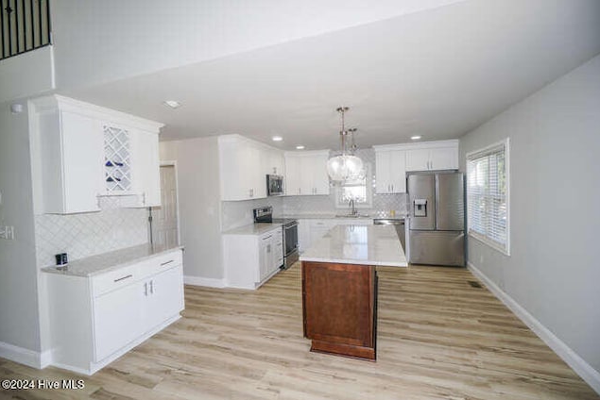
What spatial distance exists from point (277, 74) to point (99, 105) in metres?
1.86

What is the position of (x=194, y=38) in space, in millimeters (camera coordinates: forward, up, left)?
(1845, 1091, 712)

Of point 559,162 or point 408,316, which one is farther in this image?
point 408,316

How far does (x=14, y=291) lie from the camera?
103 inches

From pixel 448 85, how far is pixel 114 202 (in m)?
3.48

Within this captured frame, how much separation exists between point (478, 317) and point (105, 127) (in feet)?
15.1

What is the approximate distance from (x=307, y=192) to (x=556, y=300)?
15.1 feet

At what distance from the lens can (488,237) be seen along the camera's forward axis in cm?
412

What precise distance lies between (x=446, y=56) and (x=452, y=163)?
409cm

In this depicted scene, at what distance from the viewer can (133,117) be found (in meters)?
3.06

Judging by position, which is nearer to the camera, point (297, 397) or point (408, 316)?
point (297, 397)

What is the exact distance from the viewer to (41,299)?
8.17 feet

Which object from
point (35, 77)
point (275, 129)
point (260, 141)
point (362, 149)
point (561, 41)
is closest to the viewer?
point (561, 41)

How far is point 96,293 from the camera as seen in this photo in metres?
2.36

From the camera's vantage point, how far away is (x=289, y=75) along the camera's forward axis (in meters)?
2.09

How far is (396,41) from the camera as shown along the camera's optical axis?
167 cm

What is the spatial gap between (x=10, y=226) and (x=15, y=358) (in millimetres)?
1241

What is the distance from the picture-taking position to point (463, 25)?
60.3 inches

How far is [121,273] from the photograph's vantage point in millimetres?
2592

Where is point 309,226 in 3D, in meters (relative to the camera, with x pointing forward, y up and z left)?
(6.11, -0.60, -0.21)

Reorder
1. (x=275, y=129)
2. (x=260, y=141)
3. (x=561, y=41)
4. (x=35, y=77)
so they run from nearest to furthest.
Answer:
(x=561, y=41) < (x=35, y=77) < (x=275, y=129) < (x=260, y=141)

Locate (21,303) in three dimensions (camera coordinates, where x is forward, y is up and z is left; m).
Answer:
(2.57, -0.97, 2.62)

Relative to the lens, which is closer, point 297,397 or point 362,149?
point 297,397
